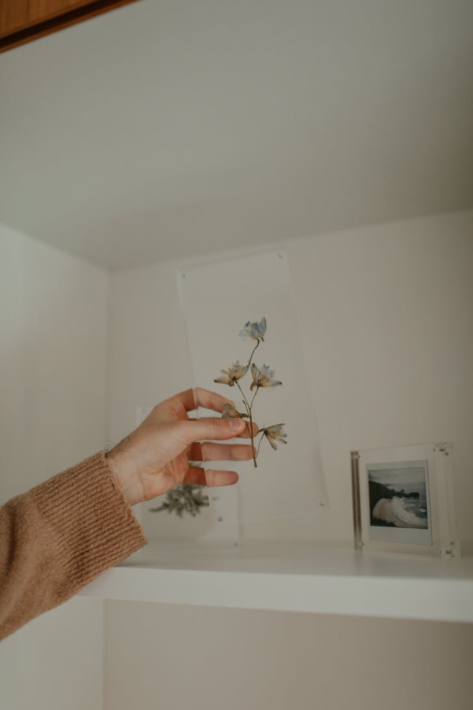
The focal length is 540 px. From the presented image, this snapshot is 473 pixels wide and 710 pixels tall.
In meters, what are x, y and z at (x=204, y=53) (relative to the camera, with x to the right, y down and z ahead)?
(-0.03, -0.32, 0.57)

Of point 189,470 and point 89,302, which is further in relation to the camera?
point 89,302

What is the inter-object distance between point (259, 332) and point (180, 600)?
1.16 feet

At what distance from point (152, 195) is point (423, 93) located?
425 millimetres

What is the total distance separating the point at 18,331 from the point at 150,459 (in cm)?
39

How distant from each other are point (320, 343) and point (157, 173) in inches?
16.8

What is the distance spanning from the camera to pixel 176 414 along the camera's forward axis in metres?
0.84

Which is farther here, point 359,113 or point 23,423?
point 23,423

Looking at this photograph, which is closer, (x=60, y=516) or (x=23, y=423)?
(x=60, y=516)

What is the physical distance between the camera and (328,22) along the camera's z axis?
0.53 m

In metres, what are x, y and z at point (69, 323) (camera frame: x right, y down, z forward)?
(-0.33, -0.06, 1.08)

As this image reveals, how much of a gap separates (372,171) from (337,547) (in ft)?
1.90

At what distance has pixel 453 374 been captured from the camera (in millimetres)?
927

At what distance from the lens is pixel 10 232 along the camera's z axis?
971 mm

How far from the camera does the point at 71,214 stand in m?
0.93

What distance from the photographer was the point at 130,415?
1.15 meters

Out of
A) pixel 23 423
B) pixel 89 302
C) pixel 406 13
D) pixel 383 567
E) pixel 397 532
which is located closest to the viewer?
pixel 406 13

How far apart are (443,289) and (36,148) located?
69cm

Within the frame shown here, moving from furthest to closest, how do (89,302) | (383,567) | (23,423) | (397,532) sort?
1. (89,302)
2. (23,423)
3. (397,532)
4. (383,567)

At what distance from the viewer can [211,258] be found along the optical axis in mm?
1130

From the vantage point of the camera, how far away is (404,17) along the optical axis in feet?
1.73

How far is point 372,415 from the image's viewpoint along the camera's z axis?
97 centimetres

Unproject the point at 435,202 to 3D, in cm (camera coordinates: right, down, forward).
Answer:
(34, -26, 92)
